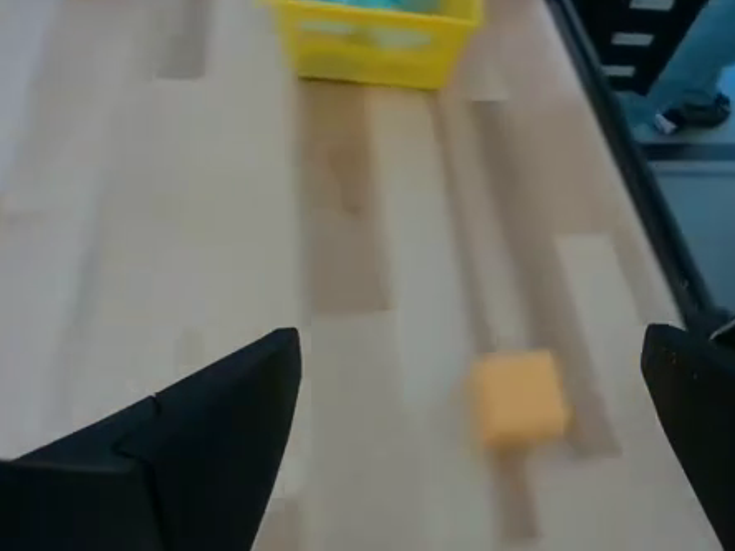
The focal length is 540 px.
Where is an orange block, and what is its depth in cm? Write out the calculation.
Location: (522, 407)
Edges: (518, 353), (525, 444)
Span in pixels = sqrt((525 - 518)**2 + (444 - 353)**2) = 91 px
Actual span ~ 3.4 cm
Distance = focal length * actual span / span in pixels = 540 * 3.4 / 91 = 20.2 cm
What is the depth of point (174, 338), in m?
0.223
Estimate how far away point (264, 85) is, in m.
0.311
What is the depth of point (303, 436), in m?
0.210
